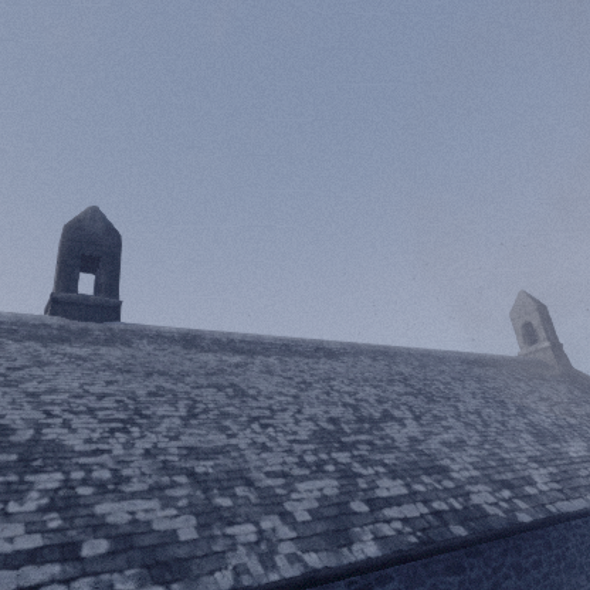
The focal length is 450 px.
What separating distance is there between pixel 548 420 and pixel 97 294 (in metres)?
15.4

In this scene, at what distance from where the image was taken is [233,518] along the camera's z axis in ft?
23.9

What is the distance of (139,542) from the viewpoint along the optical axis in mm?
6356

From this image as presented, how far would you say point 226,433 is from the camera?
966 centimetres

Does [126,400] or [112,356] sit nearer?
[126,400]

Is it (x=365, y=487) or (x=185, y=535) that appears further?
(x=365, y=487)

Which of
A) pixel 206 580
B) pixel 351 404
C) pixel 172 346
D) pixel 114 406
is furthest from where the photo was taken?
pixel 172 346

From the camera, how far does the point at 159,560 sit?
616cm

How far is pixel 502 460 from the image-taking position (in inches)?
460

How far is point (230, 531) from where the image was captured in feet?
23.0

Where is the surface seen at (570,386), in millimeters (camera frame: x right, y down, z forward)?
(12665, 4240, 20462)

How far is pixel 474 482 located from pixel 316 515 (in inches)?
175

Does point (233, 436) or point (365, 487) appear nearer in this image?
point (365, 487)

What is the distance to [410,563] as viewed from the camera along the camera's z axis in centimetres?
774

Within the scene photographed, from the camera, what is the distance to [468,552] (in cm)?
845

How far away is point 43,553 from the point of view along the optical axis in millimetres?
5818

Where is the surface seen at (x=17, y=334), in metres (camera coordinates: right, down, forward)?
(-6.92, 1.00, 11.58)

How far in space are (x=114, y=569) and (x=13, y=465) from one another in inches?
99.7

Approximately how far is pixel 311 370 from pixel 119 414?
6488 millimetres

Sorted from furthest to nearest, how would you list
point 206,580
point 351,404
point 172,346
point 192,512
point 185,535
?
point 172,346
point 351,404
point 192,512
point 185,535
point 206,580

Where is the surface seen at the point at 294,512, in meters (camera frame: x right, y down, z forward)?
(0.00, 3.72, 7.76)

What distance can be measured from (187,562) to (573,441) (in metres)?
13.1

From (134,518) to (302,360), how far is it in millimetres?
8768
